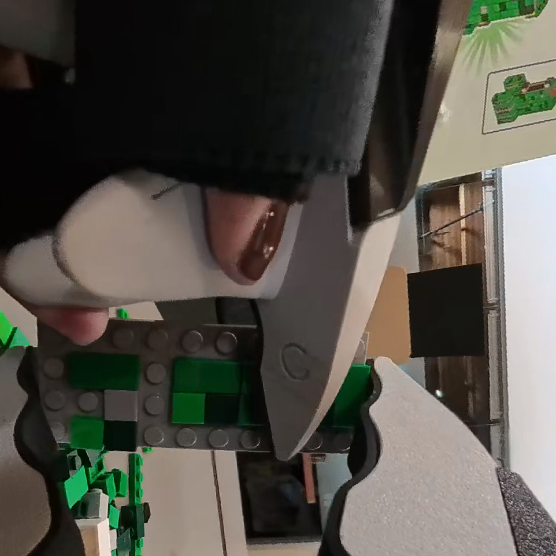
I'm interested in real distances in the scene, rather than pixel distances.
The estimated distance from pixel (x=476, y=89) to pixel (x=6, y=117) is 40.7 centimetres.
Between pixel (x=501, y=274) and pixel (x=45, y=417), the one closer to the camera is pixel (x=45, y=417).
Of the pair pixel (x=6, y=117) and pixel (x=476, y=89), the one farther out is pixel (x=476, y=89).
Ranking pixel (x=114, y=343) and pixel (x=252, y=35) by depth, the farther comes out as pixel (x=114, y=343).
